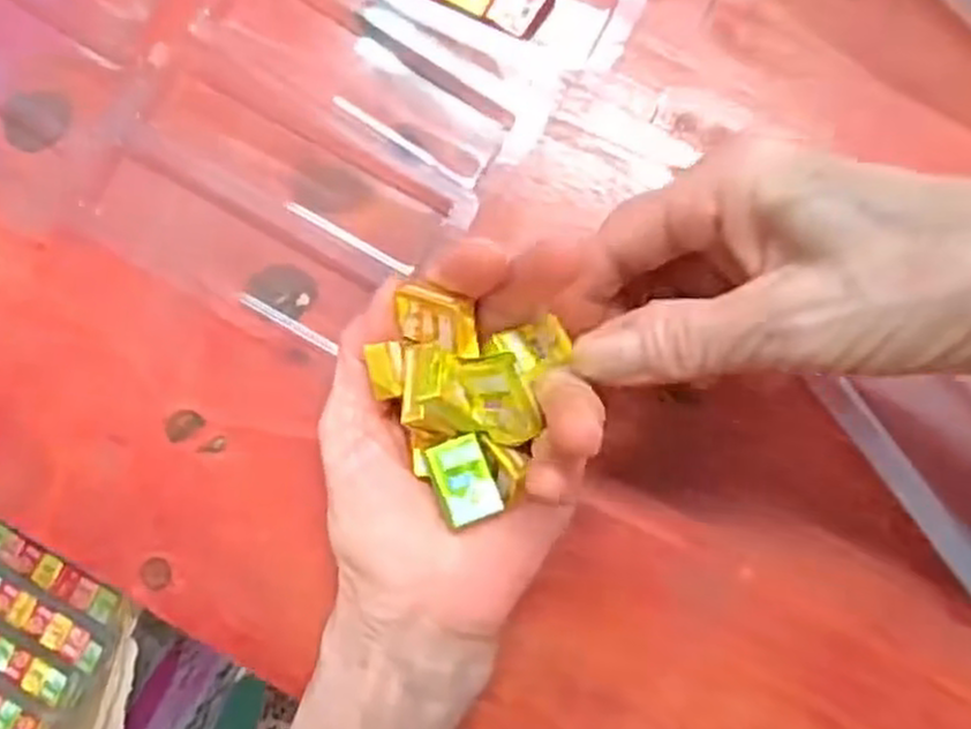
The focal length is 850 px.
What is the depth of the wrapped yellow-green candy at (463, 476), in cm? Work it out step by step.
Edge pixels: (447, 439), (480, 523)
Physical span ≈ 2.7 cm
Apparent span = √((480 − 447)² + (523 − 439)²) = 90 px
Distance from the camera = focal length × physical span ÷ apparent span = 850 × 2.7 ÷ 90 = 25.5 cm
